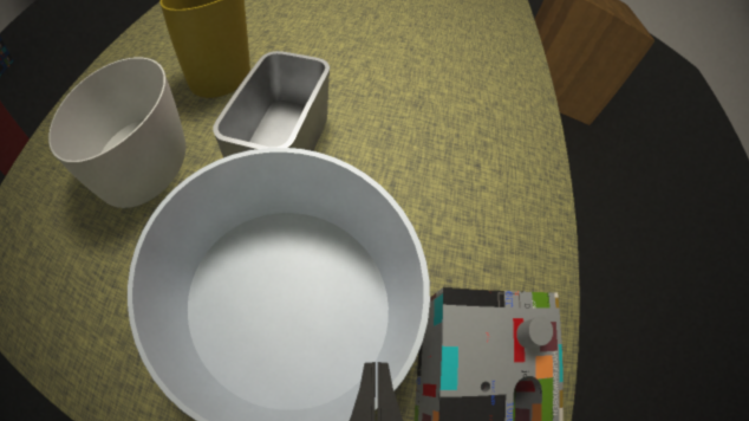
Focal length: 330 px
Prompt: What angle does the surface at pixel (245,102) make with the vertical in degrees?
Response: 0

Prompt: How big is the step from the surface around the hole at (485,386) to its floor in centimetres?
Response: 1

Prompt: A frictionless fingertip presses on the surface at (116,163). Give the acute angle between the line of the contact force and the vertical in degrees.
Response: 88

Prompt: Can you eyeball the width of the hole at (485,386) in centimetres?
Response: 1

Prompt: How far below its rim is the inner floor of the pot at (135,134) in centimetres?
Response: 10

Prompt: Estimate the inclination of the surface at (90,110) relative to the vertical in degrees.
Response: 3

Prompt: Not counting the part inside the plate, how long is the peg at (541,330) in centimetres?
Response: 2

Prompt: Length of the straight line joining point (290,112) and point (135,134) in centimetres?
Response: 21

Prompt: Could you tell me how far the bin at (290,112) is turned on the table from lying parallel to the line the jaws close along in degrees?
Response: 78

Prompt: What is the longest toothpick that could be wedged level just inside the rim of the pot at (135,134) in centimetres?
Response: 16

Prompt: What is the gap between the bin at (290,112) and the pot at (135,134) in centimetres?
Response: 6

